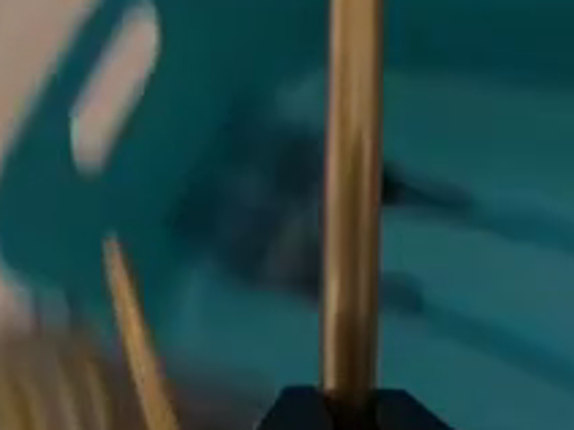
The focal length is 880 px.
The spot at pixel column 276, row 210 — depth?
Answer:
25.4 centimeters.
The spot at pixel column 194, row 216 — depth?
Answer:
25.6 centimeters.
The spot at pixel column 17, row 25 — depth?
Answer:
35.4 centimeters.
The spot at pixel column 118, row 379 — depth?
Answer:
15.5 centimeters.
